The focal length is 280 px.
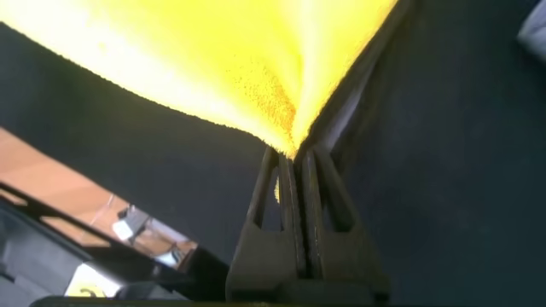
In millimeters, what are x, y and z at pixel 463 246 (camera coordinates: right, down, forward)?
(156, 73, 223)

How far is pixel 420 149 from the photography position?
8.01 inches

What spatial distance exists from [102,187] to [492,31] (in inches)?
13.70

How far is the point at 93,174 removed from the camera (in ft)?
0.914

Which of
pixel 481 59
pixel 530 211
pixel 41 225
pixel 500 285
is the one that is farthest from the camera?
pixel 41 225

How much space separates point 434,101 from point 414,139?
1.16 inches

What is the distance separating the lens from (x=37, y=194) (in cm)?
31.1

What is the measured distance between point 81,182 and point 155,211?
87 millimetres

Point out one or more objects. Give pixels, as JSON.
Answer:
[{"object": "yellow cloth", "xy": [239, 60]}]

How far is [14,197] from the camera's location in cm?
30.7

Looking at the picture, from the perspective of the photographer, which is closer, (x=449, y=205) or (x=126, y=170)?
(x=449, y=205)

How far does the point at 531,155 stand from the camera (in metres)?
0.189

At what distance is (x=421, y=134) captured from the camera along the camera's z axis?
0.200 metres

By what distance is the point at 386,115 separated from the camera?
0.200m

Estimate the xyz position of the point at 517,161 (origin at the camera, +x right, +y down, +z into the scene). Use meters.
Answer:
(0.173, 0.003, 0.193)

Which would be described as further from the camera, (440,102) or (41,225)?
(41,225)

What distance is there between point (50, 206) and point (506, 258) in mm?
450

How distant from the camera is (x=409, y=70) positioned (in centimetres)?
18.7
